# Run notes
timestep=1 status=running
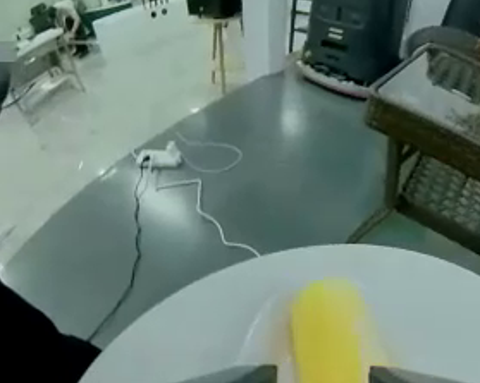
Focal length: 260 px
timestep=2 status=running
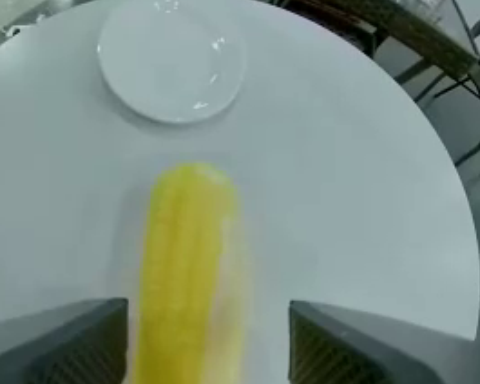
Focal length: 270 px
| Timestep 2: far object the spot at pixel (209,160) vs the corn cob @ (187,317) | spot at pixel (209,160) |
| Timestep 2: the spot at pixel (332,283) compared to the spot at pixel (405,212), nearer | spot at pixel (332,283) |
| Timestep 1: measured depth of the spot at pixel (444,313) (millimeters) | 154 |
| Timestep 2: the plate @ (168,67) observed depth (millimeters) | 212 |
